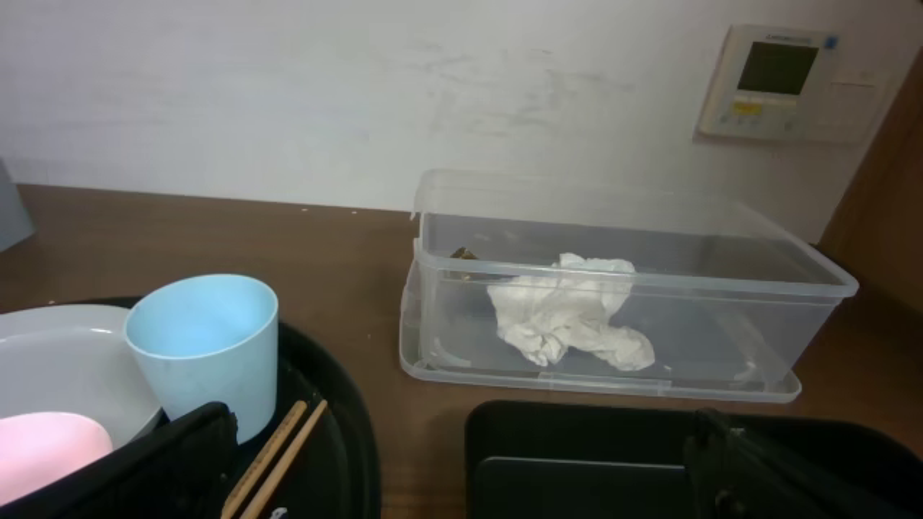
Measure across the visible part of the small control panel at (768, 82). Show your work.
True size: about 14.4 cm
Endpoints: (712, 78), (826, 88)
Size in pixels = sqrt((826 - 712)^2 + (88 - 78)^2) = 114 px
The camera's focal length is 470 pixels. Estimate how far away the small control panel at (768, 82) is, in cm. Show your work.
Depth = focal length * true size / size in pixels = 470 * 14.4 / 114 = 59.4 cm
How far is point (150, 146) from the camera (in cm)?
57.4
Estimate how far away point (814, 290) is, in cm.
31.8
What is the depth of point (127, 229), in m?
0.511
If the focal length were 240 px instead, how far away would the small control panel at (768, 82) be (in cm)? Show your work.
Depth = focal length * true size / size in pixels = 240 * 14.4 / 114 = 30.3 cm
